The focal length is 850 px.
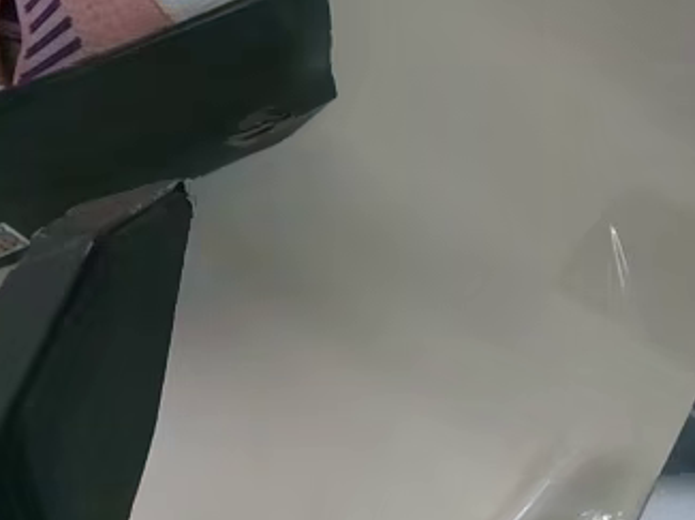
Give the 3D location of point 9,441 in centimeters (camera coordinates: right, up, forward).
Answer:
(-2.5, -1.3, 6.5)

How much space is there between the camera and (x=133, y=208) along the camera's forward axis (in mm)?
91

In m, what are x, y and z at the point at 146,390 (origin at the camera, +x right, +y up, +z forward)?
(-0.021, -0.013, 0.090)

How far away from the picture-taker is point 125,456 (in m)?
0.084

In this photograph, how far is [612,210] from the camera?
9.43 inches

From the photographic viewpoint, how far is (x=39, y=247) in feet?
0.264

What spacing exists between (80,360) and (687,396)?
194 mm

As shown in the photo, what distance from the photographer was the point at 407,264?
23.0 cm

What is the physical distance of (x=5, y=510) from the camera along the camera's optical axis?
67 millimetres

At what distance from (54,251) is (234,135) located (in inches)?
5.19

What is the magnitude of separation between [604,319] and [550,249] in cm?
2.4

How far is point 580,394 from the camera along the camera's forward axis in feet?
0.741

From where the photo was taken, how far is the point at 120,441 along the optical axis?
8.3 cm

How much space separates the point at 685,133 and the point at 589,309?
0.065m

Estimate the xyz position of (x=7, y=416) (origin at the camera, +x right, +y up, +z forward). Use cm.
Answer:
(-2.5, -1.1, 6.5)

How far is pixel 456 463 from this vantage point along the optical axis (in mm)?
219
